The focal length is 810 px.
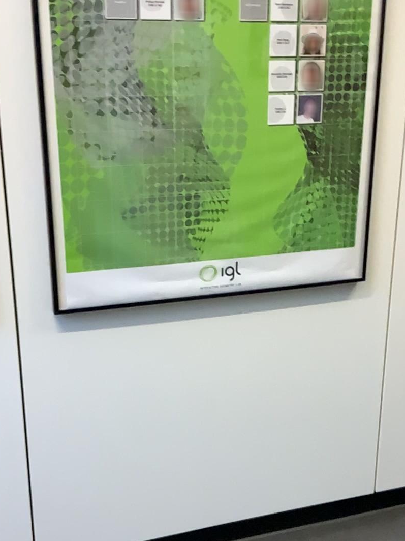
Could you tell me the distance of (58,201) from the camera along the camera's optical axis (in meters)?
2.05

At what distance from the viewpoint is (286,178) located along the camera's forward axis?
7.31 feet

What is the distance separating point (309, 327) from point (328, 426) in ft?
1.16

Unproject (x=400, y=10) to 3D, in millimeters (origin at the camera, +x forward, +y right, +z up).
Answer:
(2228, 541, 706)

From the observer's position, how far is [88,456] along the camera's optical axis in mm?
2288

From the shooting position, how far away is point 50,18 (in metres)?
1.92

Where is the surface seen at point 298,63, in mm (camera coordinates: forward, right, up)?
(2147, 251, 539)

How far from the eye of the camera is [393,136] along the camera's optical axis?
2.31 metres

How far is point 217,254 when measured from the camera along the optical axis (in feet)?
7.29

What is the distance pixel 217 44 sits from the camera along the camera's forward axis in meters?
2.06

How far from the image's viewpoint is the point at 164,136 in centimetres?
208

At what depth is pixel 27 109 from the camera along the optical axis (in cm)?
198

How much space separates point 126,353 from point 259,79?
2.68ft

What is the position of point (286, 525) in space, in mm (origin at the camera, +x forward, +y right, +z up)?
(2593, 273, -828)

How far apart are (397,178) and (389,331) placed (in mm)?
479
